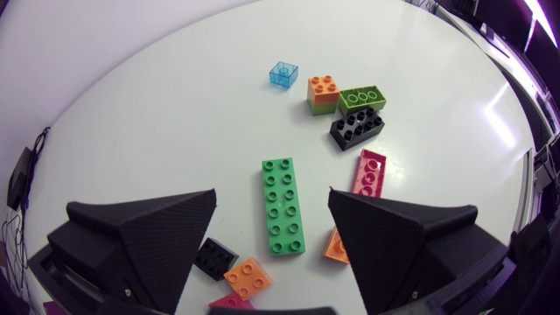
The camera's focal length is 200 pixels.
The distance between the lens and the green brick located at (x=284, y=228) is 16.4 cm.
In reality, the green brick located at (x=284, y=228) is 3.0 cm wide.
